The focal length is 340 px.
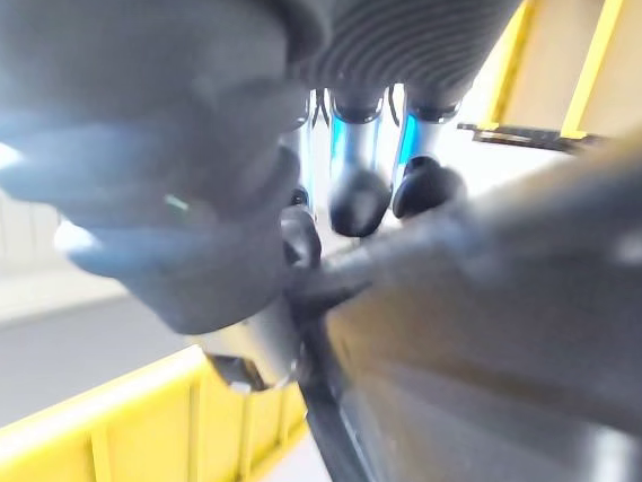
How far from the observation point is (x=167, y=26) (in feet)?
0.15

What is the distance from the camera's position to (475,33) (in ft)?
0.25

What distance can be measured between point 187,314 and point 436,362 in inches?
2.38

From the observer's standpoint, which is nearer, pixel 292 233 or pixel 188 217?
pixel 188 217

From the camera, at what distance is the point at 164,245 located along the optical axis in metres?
0.07

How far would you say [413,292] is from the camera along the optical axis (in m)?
0.07

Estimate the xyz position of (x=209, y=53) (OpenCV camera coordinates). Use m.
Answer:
(-0.016, -0.026, 0.050)

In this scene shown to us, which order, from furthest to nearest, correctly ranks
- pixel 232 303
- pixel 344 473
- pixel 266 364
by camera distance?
pixel 344 473 → pixel 266 364 → pixel 232 303

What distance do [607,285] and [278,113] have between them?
0.211 ft

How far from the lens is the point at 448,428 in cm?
8.7

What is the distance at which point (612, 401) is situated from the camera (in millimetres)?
81

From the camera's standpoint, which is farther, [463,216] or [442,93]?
[442,93]

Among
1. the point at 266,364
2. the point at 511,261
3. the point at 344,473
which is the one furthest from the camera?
the point at 344,473

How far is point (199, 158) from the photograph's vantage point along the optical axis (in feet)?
0.21

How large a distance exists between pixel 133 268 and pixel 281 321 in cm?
4.3

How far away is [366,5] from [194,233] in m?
0.05

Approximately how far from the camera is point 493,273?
6.0 centimetres

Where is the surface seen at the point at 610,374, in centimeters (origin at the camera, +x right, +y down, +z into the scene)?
(6.8, 3.1, 7.7)

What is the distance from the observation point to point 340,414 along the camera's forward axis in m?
0.13

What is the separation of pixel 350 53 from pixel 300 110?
2.1 centimetres

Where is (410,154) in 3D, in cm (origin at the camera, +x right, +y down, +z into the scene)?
(3.6, -3.5, 13.7)

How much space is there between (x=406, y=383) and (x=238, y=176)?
63 millimetres

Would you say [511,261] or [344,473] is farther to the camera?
[344,473]
